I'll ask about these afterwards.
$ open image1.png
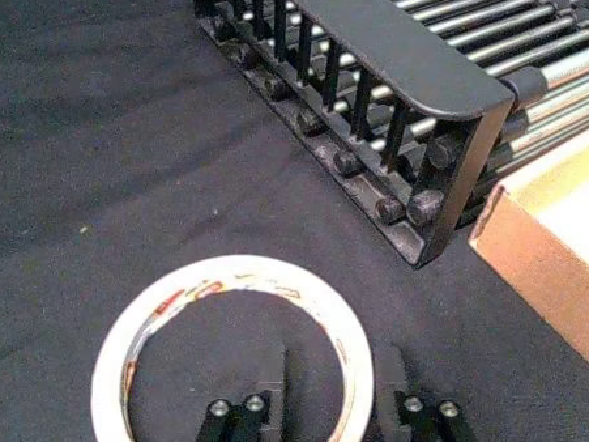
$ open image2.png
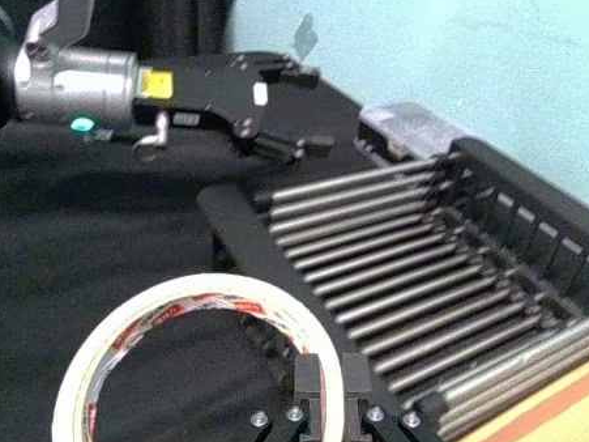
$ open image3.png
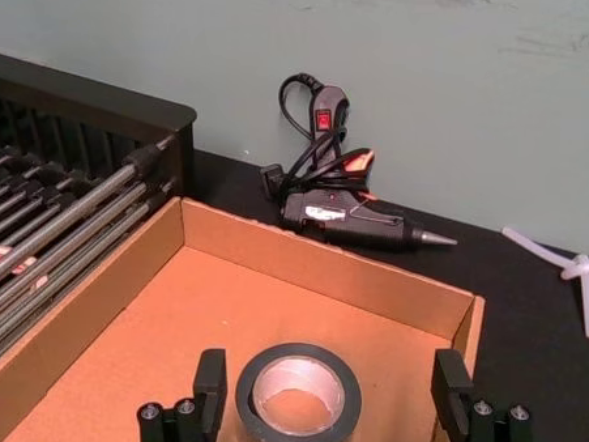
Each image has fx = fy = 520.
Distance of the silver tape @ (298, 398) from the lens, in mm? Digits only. 275
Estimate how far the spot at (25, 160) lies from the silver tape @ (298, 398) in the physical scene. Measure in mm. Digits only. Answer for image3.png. 288
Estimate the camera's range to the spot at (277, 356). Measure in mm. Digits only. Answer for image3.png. 263
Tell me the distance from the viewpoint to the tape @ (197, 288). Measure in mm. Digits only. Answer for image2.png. 192
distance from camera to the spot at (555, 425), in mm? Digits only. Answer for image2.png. 330
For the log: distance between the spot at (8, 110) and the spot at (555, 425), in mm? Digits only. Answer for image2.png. 431
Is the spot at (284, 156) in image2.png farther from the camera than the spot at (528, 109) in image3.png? Yes.
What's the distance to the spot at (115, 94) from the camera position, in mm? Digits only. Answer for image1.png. 278
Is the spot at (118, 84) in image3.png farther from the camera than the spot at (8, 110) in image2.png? Yes.
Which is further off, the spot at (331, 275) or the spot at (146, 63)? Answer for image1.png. spot at (146, 63)
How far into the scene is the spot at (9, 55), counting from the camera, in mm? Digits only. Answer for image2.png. 350
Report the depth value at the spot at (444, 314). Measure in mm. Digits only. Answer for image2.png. 390
